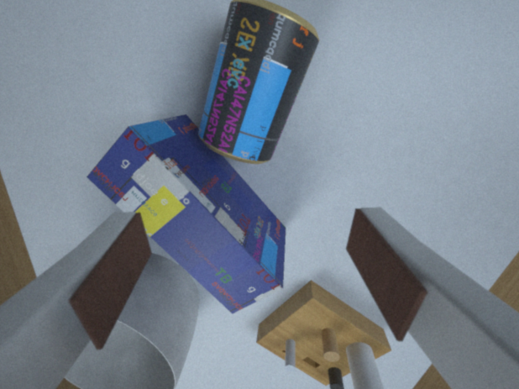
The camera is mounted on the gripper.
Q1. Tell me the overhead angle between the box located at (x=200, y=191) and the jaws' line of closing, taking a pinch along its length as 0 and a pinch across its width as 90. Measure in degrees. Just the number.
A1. 50

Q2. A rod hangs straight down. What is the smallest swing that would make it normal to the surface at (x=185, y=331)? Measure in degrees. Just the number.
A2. 86

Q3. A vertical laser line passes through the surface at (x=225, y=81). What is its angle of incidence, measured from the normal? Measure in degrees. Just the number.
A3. 29

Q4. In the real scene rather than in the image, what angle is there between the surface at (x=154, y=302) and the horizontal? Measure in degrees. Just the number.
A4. 87

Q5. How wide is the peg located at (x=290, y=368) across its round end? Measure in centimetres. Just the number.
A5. 1.3

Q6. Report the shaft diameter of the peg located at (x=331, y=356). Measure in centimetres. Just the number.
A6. 1.9

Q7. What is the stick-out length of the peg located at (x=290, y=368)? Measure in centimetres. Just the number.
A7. 3.5

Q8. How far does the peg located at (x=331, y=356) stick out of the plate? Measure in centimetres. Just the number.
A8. 3.1

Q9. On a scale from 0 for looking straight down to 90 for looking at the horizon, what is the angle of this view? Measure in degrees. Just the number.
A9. 25

